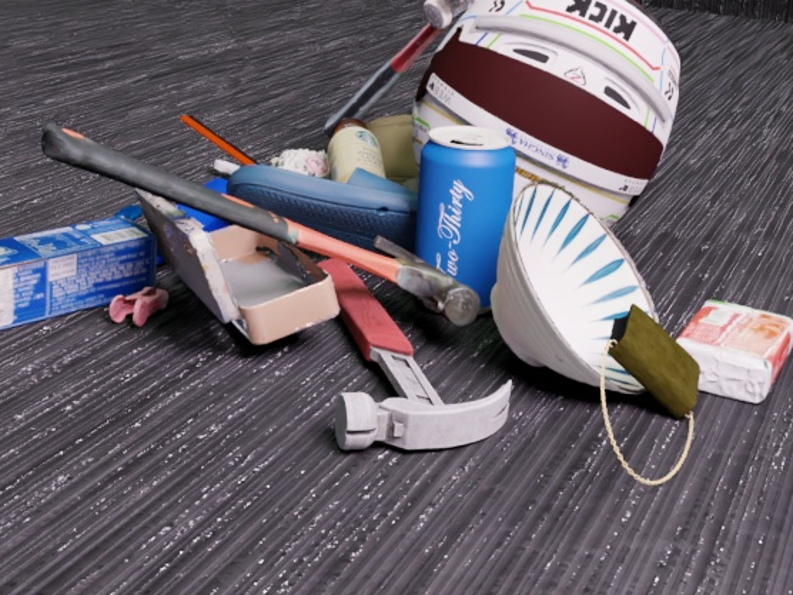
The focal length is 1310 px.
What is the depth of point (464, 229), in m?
1.05
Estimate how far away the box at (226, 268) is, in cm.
103.2
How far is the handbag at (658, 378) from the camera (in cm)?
88.5
